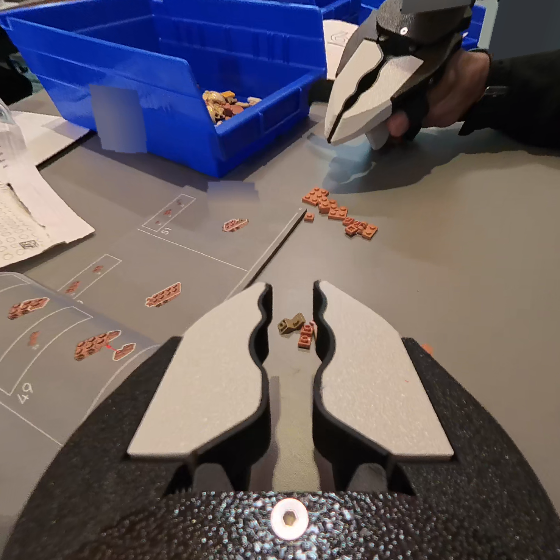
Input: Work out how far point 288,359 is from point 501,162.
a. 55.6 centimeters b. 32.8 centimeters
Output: b. 32.8 centimeters
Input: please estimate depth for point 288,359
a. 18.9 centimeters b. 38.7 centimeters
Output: a. 18.9 centimeters
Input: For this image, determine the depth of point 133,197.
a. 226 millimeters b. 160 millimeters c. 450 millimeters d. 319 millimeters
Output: d. 319 millimeters
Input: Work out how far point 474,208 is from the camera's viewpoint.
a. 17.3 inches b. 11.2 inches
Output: b. 11.2 inches
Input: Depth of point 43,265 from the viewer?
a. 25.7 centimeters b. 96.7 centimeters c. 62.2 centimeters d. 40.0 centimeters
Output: a. 25.7 centimeters
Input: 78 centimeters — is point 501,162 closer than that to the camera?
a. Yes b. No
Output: a. Yes
